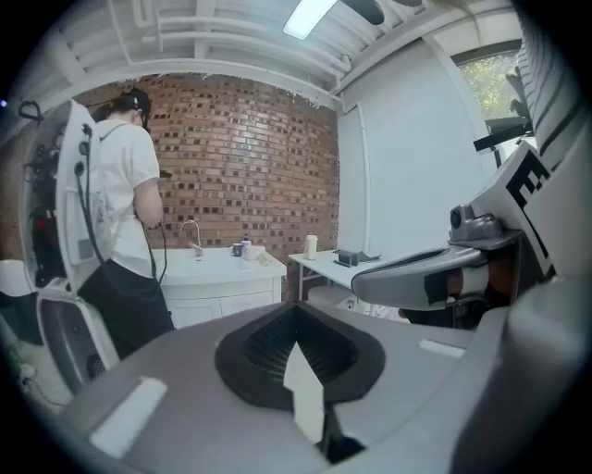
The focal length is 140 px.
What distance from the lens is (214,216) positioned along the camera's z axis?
38.43 inches

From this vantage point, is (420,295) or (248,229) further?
(248,229)

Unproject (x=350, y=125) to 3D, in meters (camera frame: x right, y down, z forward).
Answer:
(0.592, -1.220, 1.261)

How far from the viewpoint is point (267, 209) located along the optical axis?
117.2 cm

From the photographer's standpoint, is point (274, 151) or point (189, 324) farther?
point (274, 151)

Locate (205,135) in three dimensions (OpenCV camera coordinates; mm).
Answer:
(-716, -786, 849)

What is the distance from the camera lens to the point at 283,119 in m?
1.119

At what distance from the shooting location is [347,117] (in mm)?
1272

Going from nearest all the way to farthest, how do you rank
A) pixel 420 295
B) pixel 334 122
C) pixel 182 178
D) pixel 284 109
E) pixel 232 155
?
1. pixel 420 295
2. pixel 182 178
3. pixel 232 155
4. pixel 284 109
5. pixel 334 122

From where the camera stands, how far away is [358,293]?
11.8 centimetres

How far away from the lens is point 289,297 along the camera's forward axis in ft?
4.520

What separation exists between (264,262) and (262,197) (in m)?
0.565

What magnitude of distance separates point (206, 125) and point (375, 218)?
162.4cm

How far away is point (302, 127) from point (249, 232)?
1.172 meters

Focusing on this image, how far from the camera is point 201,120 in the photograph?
0.803 m

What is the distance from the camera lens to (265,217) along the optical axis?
1.172m

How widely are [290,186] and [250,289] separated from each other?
93.5 centimetres

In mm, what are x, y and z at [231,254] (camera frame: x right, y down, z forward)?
(-500, 146, 1014)

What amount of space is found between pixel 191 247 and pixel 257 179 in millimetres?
762

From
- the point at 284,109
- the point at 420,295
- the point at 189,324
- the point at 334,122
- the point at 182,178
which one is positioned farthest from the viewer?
the point at 334,122

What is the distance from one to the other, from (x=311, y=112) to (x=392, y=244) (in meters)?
1.573

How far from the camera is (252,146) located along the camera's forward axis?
1.039 m

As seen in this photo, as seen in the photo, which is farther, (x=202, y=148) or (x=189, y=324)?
(x=202, y=148)
